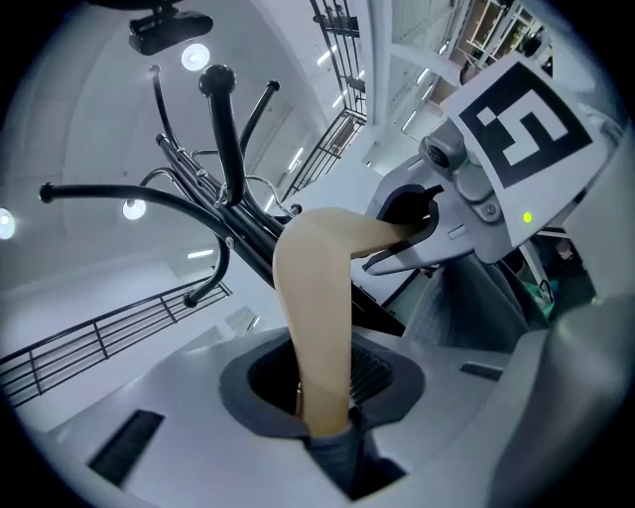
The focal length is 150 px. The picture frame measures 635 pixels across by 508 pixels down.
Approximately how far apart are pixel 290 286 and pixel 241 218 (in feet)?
0.321

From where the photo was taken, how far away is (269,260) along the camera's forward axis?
0.140 metres

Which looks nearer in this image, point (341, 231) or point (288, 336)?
point (288, 336)

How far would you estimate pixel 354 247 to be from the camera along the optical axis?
0.358ft

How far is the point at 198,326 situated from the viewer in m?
2.358

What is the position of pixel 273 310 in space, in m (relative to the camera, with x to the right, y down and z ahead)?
(-0.923, 1.184, 2.942)

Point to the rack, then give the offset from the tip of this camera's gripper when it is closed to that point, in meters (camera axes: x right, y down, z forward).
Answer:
(223, 130), offset (-0.067, -0.131, -0.041)

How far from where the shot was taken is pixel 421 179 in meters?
0.100

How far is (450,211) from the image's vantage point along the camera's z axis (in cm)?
8.4

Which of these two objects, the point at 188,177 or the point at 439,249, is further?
the point at 188,177

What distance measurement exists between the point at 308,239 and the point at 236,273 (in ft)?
11.893

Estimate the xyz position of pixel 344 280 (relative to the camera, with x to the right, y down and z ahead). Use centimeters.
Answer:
(1.8, 1.8, 9.7)

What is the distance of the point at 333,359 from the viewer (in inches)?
3.07

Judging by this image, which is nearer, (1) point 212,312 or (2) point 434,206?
(2) point 434,206

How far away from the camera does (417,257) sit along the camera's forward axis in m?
0.110

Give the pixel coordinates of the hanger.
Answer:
(318, 297)

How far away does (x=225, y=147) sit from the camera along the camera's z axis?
77mm

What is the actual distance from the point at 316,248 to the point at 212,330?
356.8 cm

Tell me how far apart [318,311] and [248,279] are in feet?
11.191
